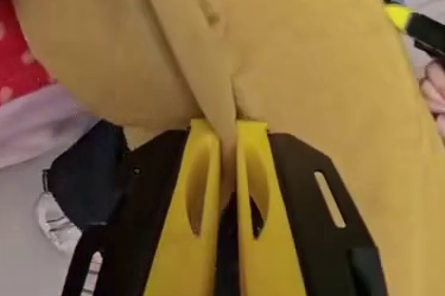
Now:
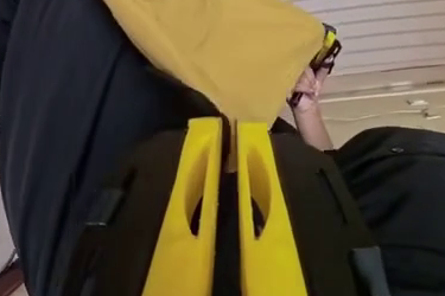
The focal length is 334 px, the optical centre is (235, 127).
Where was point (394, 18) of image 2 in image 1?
out of view
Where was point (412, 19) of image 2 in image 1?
out of view
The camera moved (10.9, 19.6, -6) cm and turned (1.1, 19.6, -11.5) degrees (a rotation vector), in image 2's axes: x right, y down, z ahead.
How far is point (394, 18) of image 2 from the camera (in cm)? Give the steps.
In image 1: out of view, so can't triangulate
Estimated depth: about 282.0 cm
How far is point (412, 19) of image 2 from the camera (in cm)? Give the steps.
In image 1: out of view, so can't triangulate
Estimated depth: about 278.6 cm
